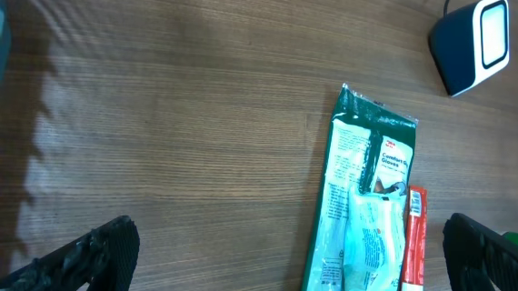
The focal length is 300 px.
The arm's lateral step to align the jaws with the green packet at column 373, row 135 is 10.1cm right.
The green packet at column 373, row 135 has a depth from the camera of 37.0cm.
